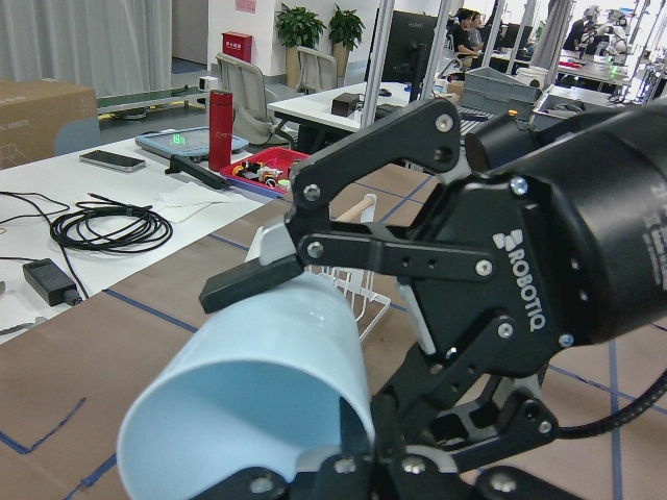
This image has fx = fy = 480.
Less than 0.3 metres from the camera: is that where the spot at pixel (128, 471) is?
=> Yes.
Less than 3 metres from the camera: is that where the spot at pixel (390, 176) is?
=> Yes.
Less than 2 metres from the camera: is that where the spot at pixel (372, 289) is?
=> Yes.
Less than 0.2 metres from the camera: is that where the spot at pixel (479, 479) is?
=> Yes.
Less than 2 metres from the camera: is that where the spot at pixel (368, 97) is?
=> Yes.
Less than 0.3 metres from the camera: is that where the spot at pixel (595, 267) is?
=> Yes.
